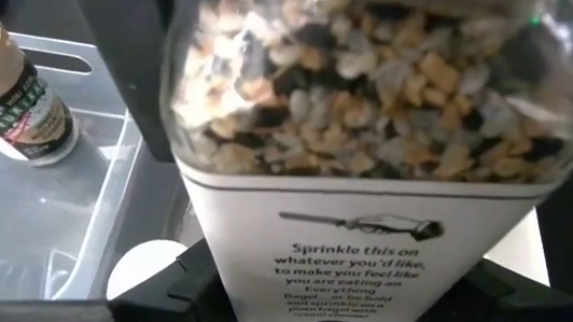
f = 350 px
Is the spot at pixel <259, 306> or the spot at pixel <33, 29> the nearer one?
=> the spot at pixel <259, 306>
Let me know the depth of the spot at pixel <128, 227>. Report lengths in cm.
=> about 28.6 cm
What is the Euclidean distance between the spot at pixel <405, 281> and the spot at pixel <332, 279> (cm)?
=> about 1.3 cm
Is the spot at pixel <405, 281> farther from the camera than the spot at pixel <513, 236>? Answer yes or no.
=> no
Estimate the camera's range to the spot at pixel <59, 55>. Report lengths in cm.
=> about 26.2 cm
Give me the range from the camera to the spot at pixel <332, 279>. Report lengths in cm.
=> about 6.4 cm
